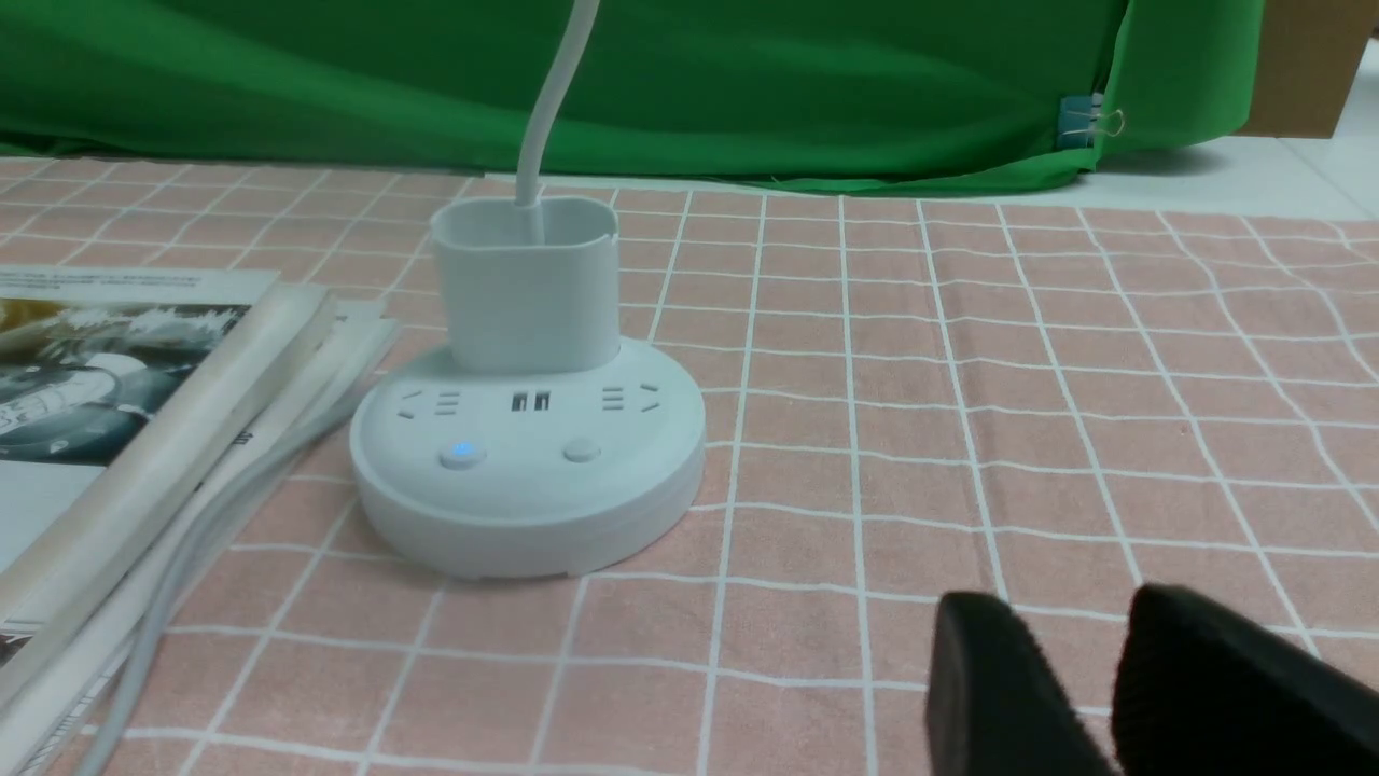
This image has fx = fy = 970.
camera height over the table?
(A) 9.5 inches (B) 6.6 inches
(A) 9.5 inches
